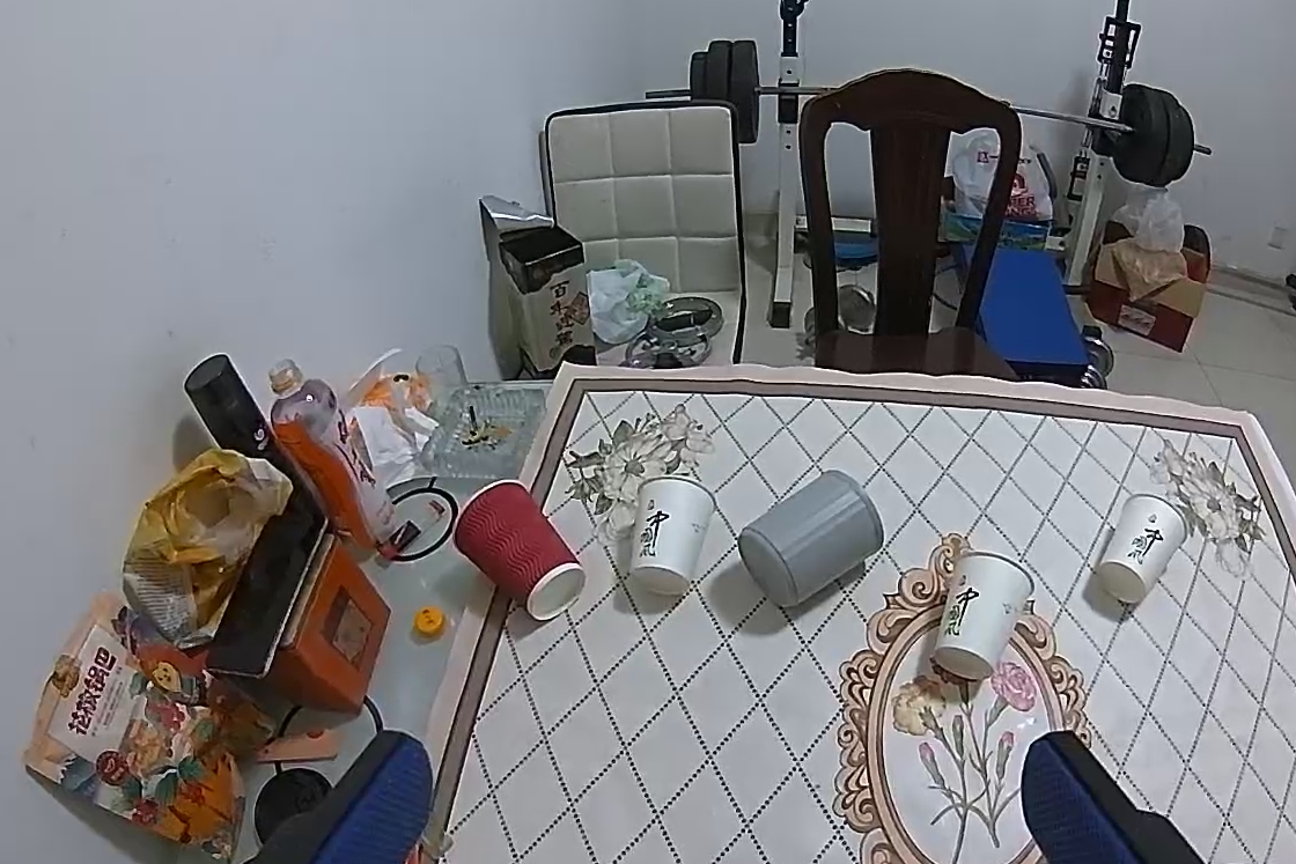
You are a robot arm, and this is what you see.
**Horizontal direction for moving the red cup at (503, 532) to the white printed cup at (993, 584)? (left/right)**
right

**Is the red cup at (503, 532) too wide to fit between gripper fingers opened all the way to 2.2 inches? Write 1 for yes and 0 for no.**
1

**In the wrist camera image, does the grey cup at (825, 528) need to be moved right or left to be at the red cup at (503, 532)?**
left

